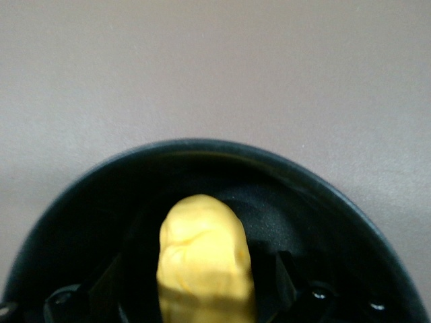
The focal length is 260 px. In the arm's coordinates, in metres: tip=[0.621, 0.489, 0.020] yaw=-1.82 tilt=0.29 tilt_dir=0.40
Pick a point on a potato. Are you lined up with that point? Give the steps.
Potato: pixel (201, 249)
Spot straight below the gripper: (200, 257)
Error right in the picture ≈ 0.009 m
Error up in the picture ≈ 0.012 m
Picture right, in the arm's axes = (cos(yaw), sin(yaw)) = (cos(-1.82), sin(-1.82)) = (-0.247, -0.969)
Picture up, in the arm's axes = (-sin(yaw), cos(yaw)) = (0.969, -0.247)
Move = error right × picture right + error up × picture up = 0.009 × (-0.247, -0.969) + 0.012 × (0.969, -0.247) = (0.009, -0.012) m
New position = tip + move = (0.621, 0.489) + (0.009, -0.012) = (0.630, 0.477) m
Length of the move = √(0.009² + (-0.012)²) = 0.015 m
Lined up (within 0.02 m)? 0.015 < 0.02, so yes
